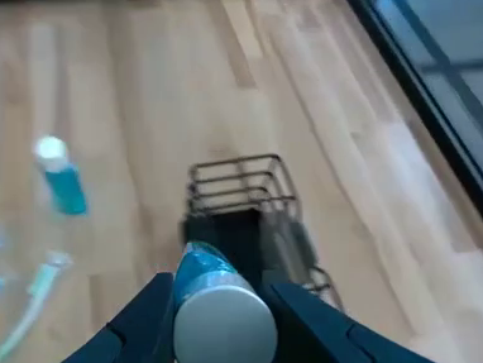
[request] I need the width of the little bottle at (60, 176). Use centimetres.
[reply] Approx. 2.8 centimetres.
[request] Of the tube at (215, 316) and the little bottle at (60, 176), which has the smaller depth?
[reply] The tube.
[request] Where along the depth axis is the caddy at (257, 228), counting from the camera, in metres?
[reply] Approx. 0.382 metres.
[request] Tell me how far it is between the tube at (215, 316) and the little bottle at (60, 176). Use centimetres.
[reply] Approx. 29.3 centimetres.
